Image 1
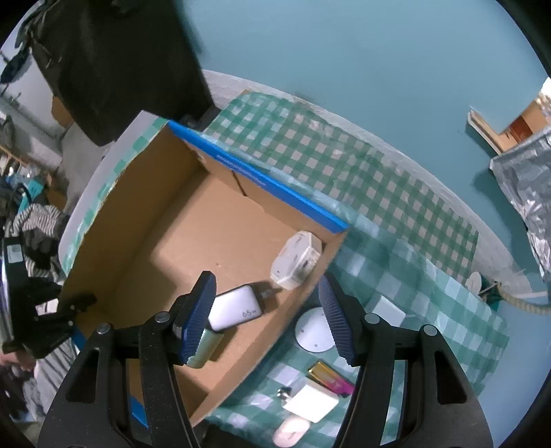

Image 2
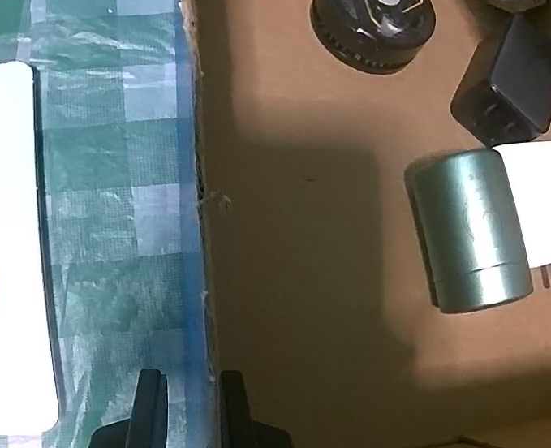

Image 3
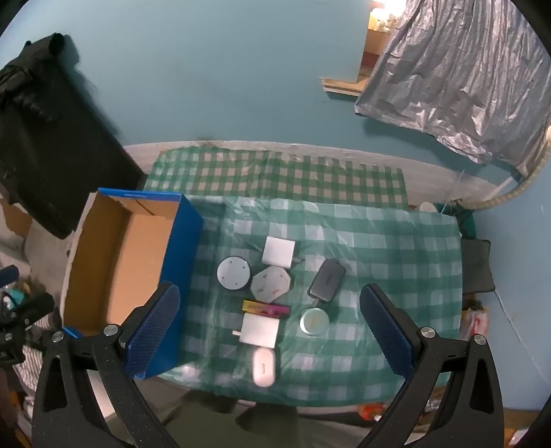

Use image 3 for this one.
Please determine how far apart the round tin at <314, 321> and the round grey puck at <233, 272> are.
The distance is about 15.6 cm.
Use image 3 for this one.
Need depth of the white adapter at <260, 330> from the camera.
It's 31.8 cm away.
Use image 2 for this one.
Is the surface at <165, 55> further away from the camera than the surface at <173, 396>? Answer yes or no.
Yes
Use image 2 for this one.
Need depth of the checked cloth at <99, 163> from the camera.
Looks like 19.9 cm.
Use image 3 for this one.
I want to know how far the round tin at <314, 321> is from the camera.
29.2 cm.
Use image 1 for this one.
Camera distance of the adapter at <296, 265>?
About 21.6 cm from the camera.
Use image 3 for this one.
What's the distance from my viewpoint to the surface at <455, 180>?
I'd say 81.9 cm.
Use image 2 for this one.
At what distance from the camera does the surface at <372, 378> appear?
It's 20.5 cm away.
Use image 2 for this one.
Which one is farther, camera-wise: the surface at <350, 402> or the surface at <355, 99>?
The surface at <355, 99> lies farther out.
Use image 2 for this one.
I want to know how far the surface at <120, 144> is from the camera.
About 20.2 cm.
